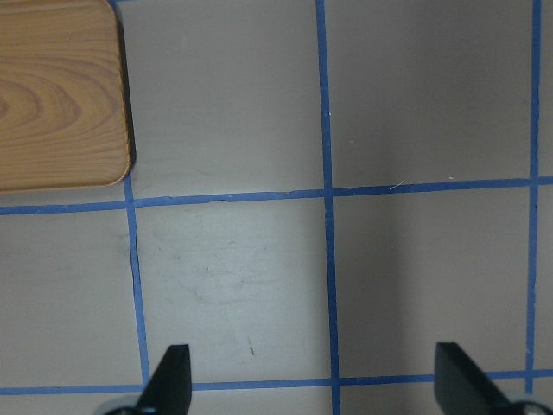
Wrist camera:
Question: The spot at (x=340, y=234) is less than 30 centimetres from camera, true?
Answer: nope

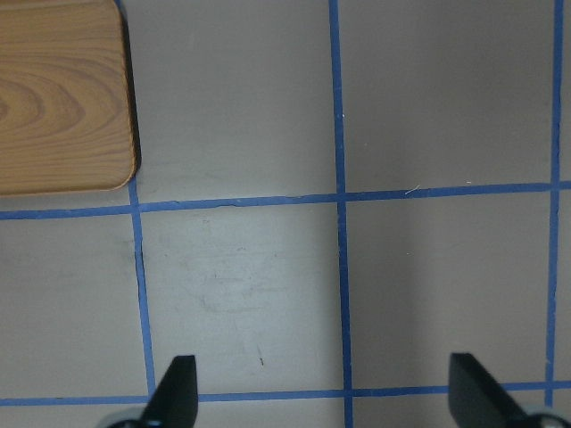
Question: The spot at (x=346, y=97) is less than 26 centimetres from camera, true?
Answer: nope

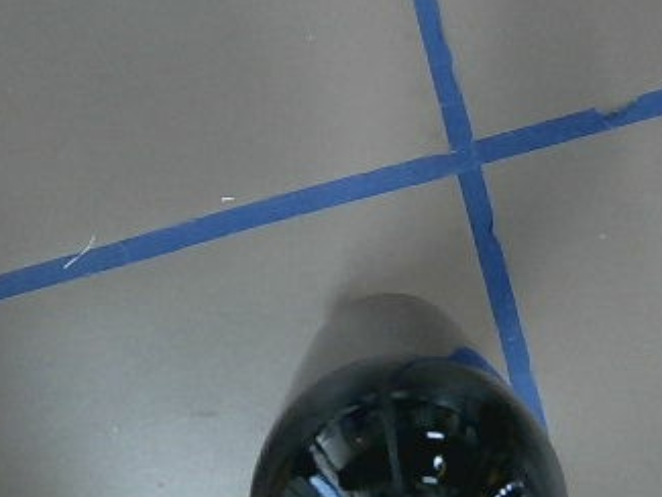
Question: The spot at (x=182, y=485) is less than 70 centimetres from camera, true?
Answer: yep

